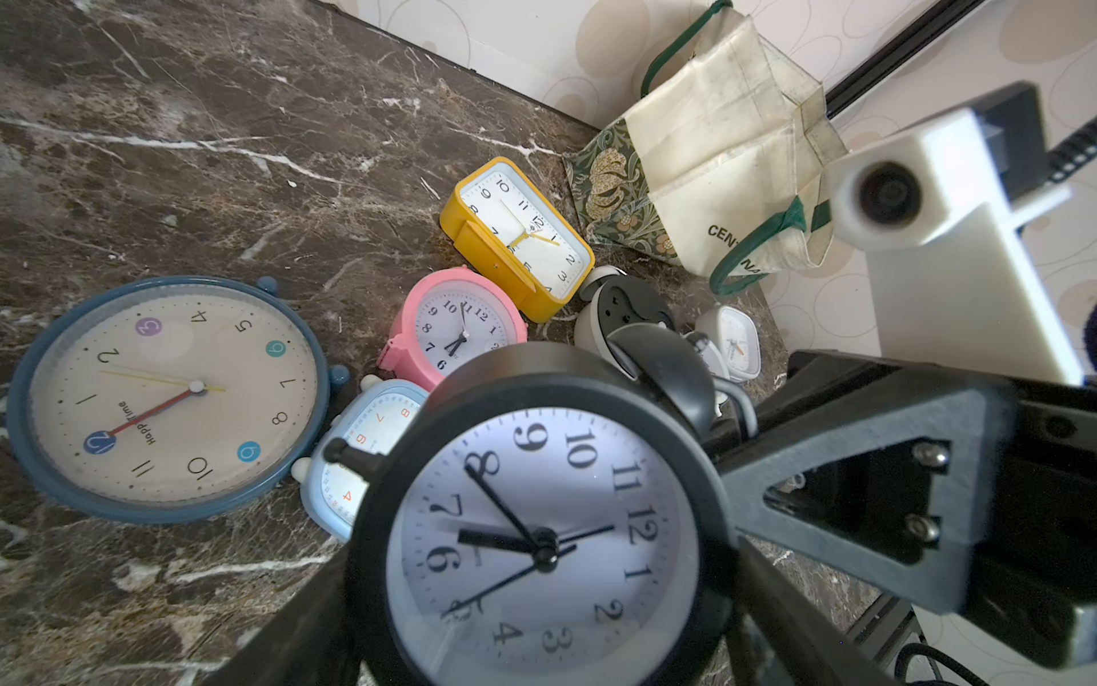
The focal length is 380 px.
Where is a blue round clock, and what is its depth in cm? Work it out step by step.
Pixel: (166, 398)
Endpoints: (150, 279), (186, 521)
Span in pixels = √((186 - 150)² + (521 - 279)²) = 245 px
Physical span ≈ 12.2 cm
Distance from the camera = focal length · physical span / span in pixels = 380 · 12.2 / 245 = 18.9 cm
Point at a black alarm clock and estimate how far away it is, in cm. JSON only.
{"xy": [547, 535], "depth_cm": 8.1}
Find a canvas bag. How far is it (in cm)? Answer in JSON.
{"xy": [712, 147], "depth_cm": 41.8}
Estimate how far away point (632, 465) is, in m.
0.080
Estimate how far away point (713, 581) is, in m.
0.082
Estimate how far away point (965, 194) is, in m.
0.110
